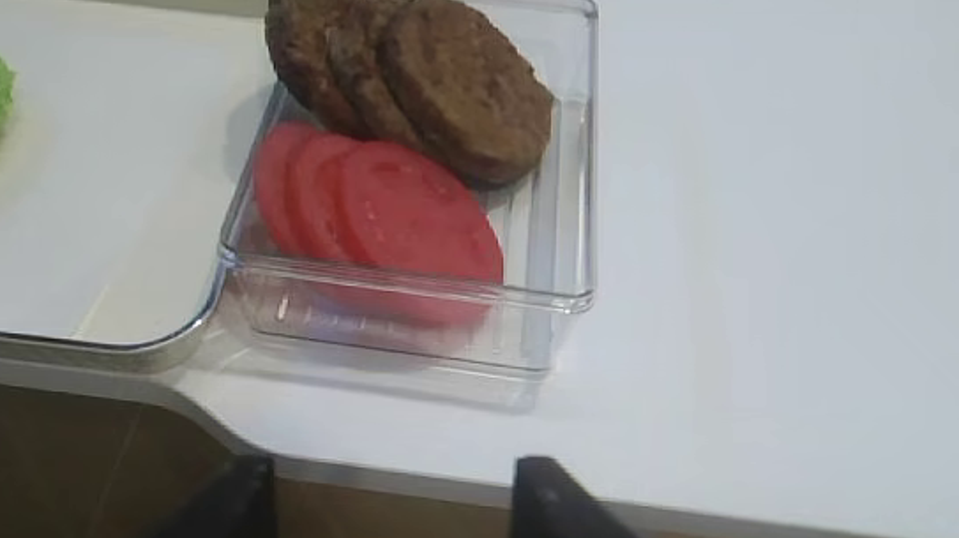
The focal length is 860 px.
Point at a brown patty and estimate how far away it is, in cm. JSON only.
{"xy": [474, 97], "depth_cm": 37.5}
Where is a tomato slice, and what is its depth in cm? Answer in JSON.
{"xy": [290, 136], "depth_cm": 33.4}
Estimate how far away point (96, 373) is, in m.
0.316
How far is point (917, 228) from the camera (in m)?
0.394
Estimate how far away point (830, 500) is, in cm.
30.7
